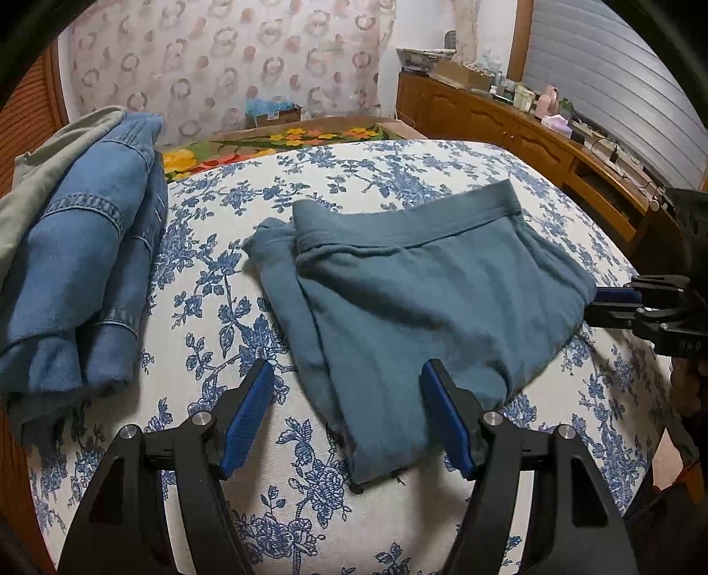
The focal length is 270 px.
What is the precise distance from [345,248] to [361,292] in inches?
0.97

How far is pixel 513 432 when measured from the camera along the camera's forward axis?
0.212ft

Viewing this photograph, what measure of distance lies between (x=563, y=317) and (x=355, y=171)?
0.767 ft

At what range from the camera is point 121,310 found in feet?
0.37

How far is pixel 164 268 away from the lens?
0.568 ft

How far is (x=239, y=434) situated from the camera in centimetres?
7.4

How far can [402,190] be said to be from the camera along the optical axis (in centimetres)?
24.5

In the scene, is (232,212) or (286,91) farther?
(286,91)

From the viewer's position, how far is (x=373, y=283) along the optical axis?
0.13m

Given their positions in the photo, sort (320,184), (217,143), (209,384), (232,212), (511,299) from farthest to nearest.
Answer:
(217,143) → (320,184) → (232,212) → (511,299) → (209,384)

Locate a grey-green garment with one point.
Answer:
(43, 175)

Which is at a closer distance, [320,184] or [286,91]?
[320,184]

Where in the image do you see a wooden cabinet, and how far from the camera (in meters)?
(509, 128), 1.060 meters

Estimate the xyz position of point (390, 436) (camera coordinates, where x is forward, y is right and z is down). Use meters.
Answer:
(0.097, 0.017, 0.055)

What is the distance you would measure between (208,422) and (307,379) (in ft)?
0.19

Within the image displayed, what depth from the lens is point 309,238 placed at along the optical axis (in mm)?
142

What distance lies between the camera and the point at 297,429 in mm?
117

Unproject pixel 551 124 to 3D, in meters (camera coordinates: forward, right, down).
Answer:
(0.887, 1.048, -0.890)

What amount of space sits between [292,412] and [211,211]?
18.8 centimetres

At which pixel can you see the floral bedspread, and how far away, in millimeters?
[376,177], 257 millimeters
